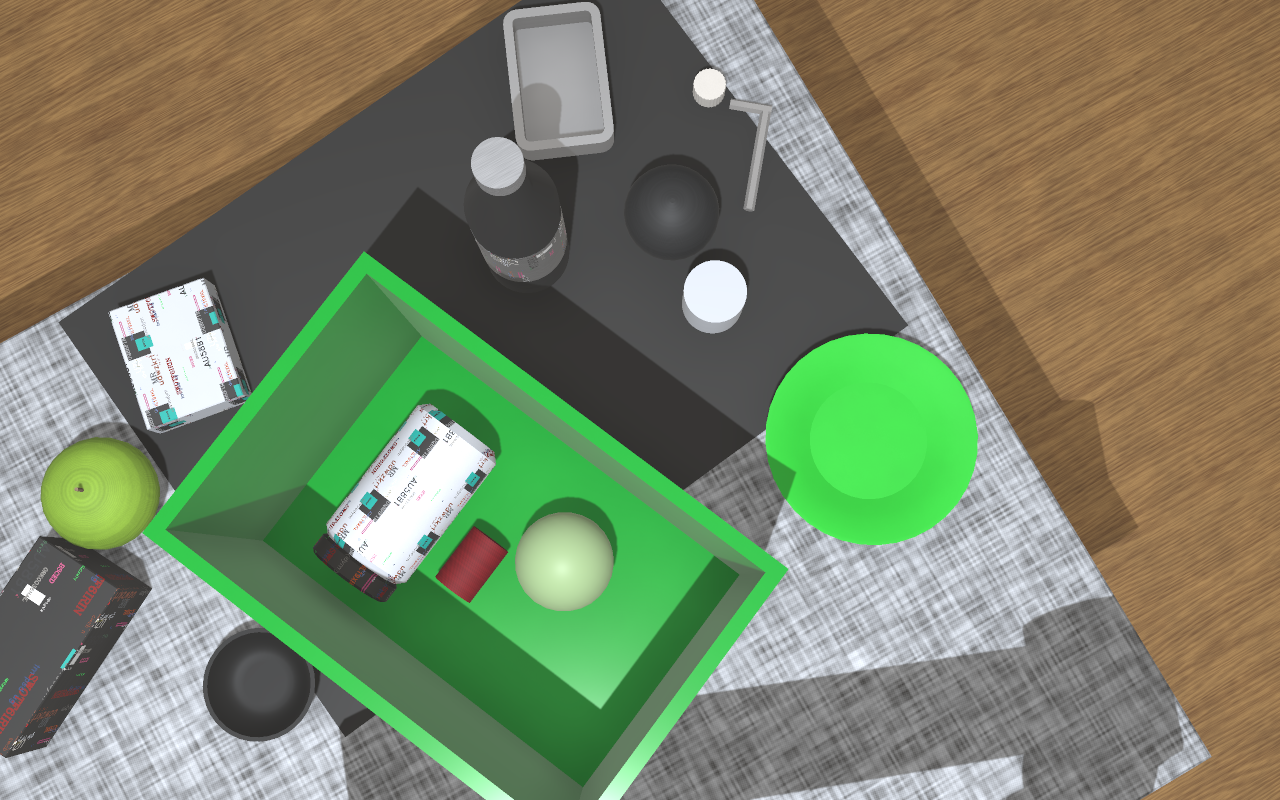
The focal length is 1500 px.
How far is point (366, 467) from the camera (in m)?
1.06
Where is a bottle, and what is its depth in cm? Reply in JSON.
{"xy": [515, 217], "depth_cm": 90.5}
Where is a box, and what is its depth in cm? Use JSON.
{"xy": [180, 356], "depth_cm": 103.8}
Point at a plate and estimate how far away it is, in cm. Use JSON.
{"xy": [871, 439], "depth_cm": 105.7}
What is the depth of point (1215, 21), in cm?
197.7
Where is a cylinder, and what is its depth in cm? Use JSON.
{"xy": [471, 564], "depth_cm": 101.8}
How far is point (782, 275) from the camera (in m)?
1.08
